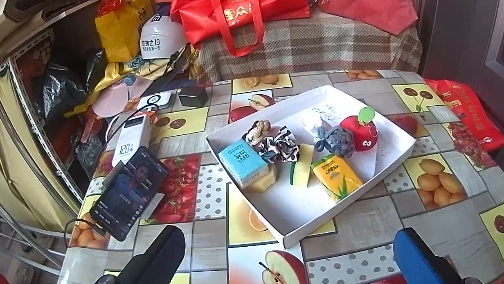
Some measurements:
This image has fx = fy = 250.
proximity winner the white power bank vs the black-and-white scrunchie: The black-and-white scrunchie.
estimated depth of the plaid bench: 28.8 inches.
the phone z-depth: 14.1 inches.
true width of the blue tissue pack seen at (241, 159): 2.2 inches.
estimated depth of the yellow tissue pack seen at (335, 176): 14.9 inches.
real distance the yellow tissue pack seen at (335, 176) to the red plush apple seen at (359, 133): 3.5 inches.
